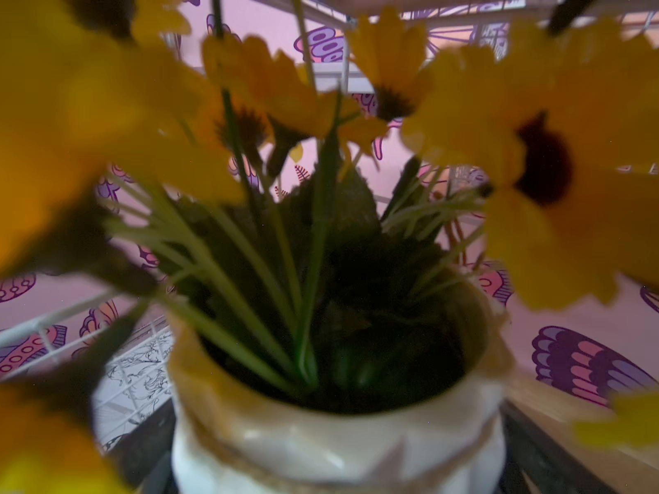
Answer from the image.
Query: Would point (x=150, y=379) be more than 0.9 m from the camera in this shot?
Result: no
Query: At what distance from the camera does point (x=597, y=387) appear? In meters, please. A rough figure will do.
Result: 0.32 m
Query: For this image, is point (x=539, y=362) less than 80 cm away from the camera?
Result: yes
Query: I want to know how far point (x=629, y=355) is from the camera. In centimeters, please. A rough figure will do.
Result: 29 cm
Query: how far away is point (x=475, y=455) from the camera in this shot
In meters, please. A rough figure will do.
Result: 0.06 m
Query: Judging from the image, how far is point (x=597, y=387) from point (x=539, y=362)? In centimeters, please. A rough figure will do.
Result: 6 cm
